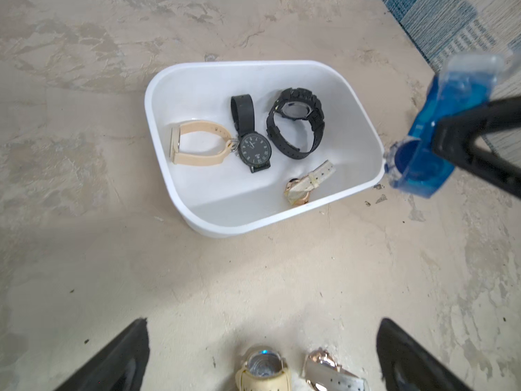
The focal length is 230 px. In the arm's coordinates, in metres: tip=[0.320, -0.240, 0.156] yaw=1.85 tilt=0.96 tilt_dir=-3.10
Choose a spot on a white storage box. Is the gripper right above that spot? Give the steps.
White storage box: at (227, 201)
Where the gripper would land: (215, 321)
Offset right in the picture ≈ 0.002 m
Offset up in the picture ≈ 0.110 m
Picture right, in the arm's axes = (cos(yaw), sin(yaw)) = (cos(1.85), sin(1.85)) = (-0.276, 0.961)
Picture up, in the arm's axes = (-sin(yaw), cos(yaw)) = (-0.961, -0.276)
Move = offset right × picture right + offset up × picture up = 0.002 × (-0.276, 0.961) + 0.110 × (-0.961, -0.276) = (-0.106, -0.028) m
Goal = tip + move = (0.320, -0.240) + (-0.106, -0.028) = (0.214, -0.268) m
Length of the move = √((-0.106)² + (-0.028)²) = 0.110 m
Lined up (within 0.02 m)? 0.110 ≥ 0.02, so no
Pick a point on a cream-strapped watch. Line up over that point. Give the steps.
Cream-strapped watch: at (195, 125)
Where the gripper would land: (215, 321)
Offset right in the picture ≈ -0.041 m
Offset up in the picture ≈ 0.182 m
Picture right, in the arm's axes = (cos(yaw), sin(yaw)) = (cos(1.85), sin(1.85)) = (-0.276, 0.961)
Picture up, in the arm's axes = (-sin(yaw), cos(yaw)) = (-0.961, -0.276)
Move = offset right × picture right + offset up × picture up = -0.041 × (-0.276, 0.961) + 0.182 × (-0.961, -0.276) = (-0.164, -0.090) m
Goal = tip + move = (0.320, -0.240) + (-0.164, -0.090) = (0.156, -0.330) m
Length of the move = √((-0.164)² + (-0.090)²) = 0.187 m
Already lined up (within 0.02 m)? 0.187 ≥ 0.02, so no
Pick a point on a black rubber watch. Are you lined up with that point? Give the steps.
Black rubber watch: at (297, 104)
Where the gripper would land: (215, 321)
Offset right in the picture ≈ 0.075 m
Offset up in the picture ≈ 0.228 m
Picture right, in the arm's axes = (cos(yaw), sin(yaw)) = (cos(1.85), sin(1.85)) = (-0.276, 0.961)
Picture up, in the arm's axes = (-sin(yaw), cos(yaw)) = (-0.961, -0.276)
Move = offset right × picture right + offset up × picture up = 0.075 × (-0.276, 0.961) + 0.228 × (-0.961, -0.276) = (-0.240, 0.009) m
Goal = tip + move = (0.320, -0.240) + (-0.240, 0.009) = (0.080, -0.231) m
Length of the move = √((-0.240)² + 0.009²) = 0.240 m
Lined up (within 0.02 m)? 0.240 ≥ 0.02, so no
